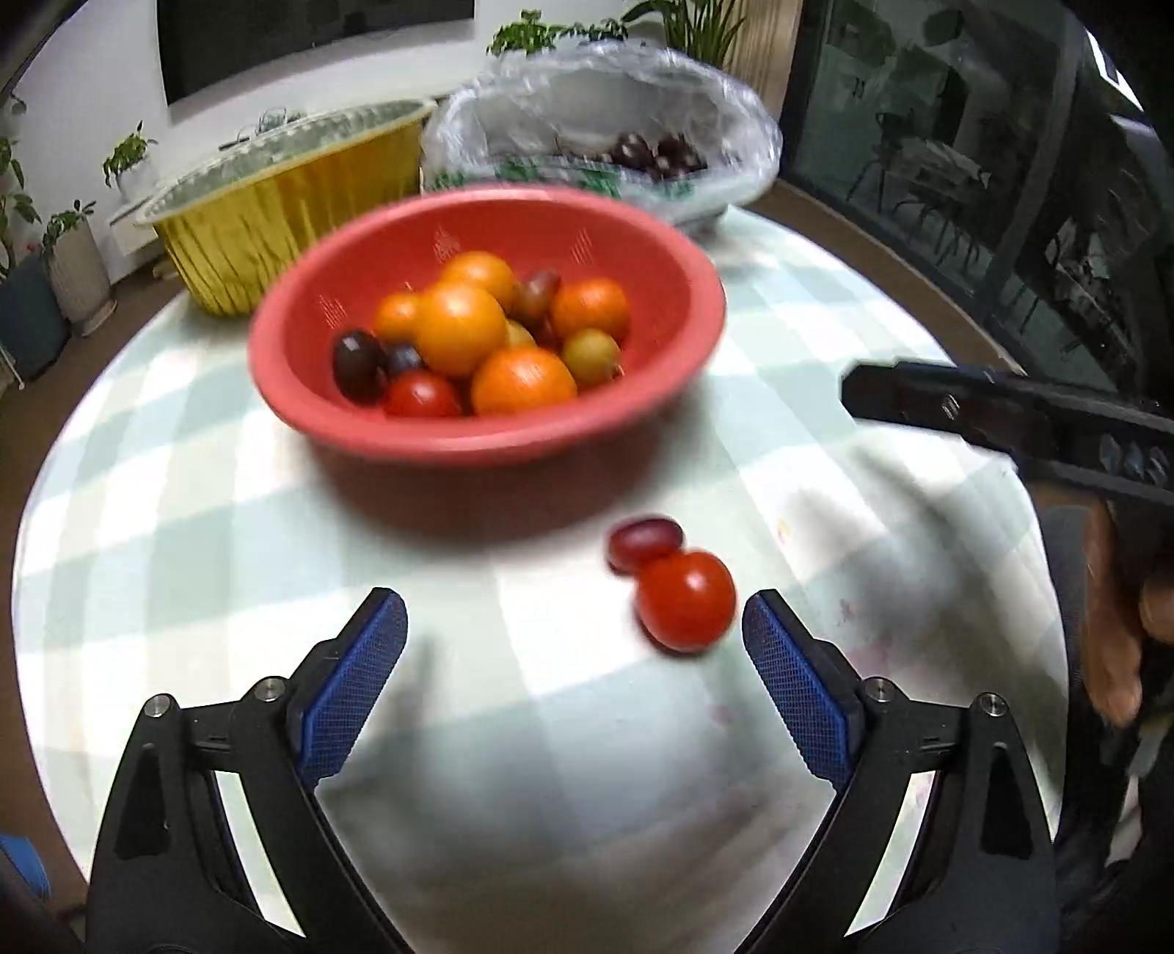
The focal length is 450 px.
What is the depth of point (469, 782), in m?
0.109
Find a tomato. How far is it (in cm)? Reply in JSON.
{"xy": [687, 601], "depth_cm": 12.2}
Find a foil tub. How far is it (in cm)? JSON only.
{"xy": [243, 244], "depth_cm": 19.1}
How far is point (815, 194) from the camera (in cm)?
186.8
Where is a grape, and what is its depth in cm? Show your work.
Position in the image: (646, 540)
Endpoints: (606, 560), (676, 522)
Apparent size = sqrt((676 - 606)^2 + (560 - 522)^2) = 80 px
True size: about 2.6 cm
Depth = focal length * true size / apparent size = 450 * 2.6 / 80 = 14.6 cm
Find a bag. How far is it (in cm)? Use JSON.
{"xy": [735, 125], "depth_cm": 23.3}
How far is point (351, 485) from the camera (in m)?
0.168
